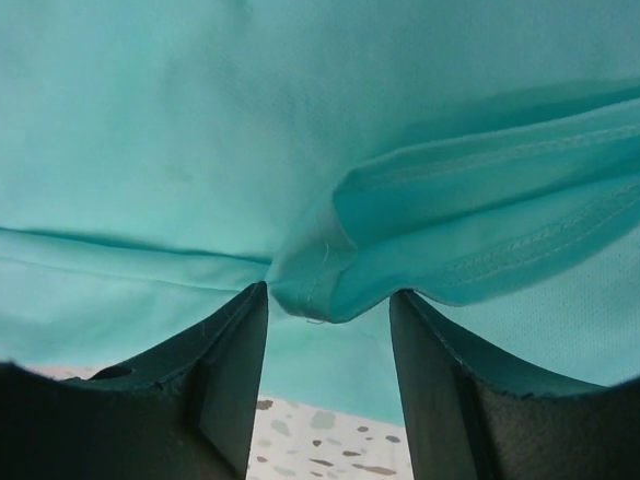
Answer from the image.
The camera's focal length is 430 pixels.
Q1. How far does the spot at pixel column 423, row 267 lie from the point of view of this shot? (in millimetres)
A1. roughly 152 millimetres

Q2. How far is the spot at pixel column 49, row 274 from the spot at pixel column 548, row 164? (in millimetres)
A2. roughly 232 millimetres

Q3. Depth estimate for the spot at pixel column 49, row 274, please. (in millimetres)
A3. roughly 222 millimetres

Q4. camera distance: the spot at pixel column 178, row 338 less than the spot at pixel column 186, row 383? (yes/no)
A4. no

